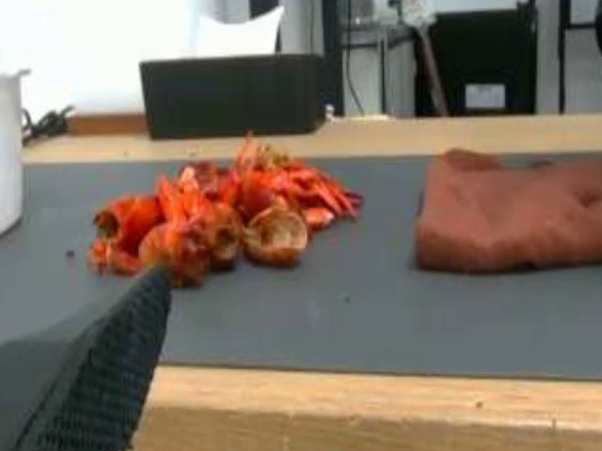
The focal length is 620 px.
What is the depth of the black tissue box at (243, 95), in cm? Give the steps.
Real span ≈ 23.4 cm
Endpoints: (144, 101), (318, 92)
Span in the image = √((318 − 144)² + (101 − 92)²) = 174 px
Depth = focal length × real span / span in the image = 620 × 23.4 / 174 = 83.4 cm
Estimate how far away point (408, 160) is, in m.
0.628
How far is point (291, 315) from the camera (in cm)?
30.4
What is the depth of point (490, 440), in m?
0.221
